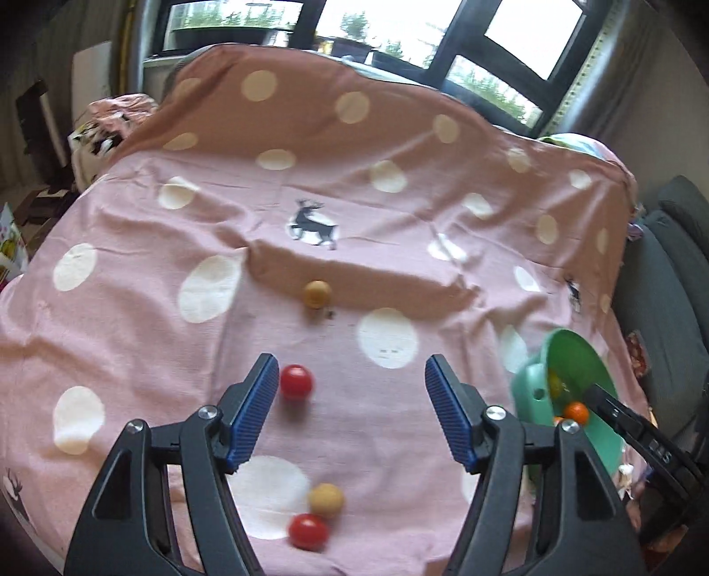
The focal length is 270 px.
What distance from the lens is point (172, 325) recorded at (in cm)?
19.1

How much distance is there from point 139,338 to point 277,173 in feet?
1.035

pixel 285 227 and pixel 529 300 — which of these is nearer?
pixel 285 227

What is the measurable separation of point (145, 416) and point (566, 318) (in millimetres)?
624

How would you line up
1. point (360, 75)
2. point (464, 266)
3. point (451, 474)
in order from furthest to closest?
1. point (360, 75)
2. point (464, 266)
3. point (451, 474)

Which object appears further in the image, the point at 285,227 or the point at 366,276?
the point at 285,227

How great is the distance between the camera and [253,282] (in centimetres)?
25.0

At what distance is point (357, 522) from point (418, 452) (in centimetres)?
8.2

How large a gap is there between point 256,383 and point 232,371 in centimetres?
12.4

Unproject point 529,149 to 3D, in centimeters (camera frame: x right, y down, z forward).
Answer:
(41.7, -33.6, 49.1)

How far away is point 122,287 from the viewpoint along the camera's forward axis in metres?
0.196

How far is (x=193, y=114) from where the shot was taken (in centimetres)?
37.0

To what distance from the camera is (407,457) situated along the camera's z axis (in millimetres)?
196

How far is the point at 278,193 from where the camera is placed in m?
0.359

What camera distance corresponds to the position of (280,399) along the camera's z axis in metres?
0.201

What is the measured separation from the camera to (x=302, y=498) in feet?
0.504

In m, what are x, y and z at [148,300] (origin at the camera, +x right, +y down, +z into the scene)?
(-0.192, 0.010, 0.199)

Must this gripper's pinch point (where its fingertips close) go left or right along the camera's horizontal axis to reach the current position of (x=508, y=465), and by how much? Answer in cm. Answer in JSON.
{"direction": "right", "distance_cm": 3.8}

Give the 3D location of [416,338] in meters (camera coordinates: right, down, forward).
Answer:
(0.065, 0.051, 0.282)

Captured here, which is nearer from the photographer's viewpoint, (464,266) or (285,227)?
(285,227)

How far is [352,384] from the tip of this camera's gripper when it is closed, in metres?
0.110

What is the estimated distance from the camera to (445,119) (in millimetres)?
459

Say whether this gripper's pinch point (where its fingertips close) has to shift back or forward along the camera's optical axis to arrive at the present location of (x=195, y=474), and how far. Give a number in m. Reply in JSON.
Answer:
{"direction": "back", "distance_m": 0.085}

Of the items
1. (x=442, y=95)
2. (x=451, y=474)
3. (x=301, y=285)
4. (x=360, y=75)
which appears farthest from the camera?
(x=442, y=95)

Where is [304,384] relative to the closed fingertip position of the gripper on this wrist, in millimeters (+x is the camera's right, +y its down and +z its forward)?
(-38, 37, 65)

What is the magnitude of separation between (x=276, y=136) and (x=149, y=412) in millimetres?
464

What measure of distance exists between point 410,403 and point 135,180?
1.533ft
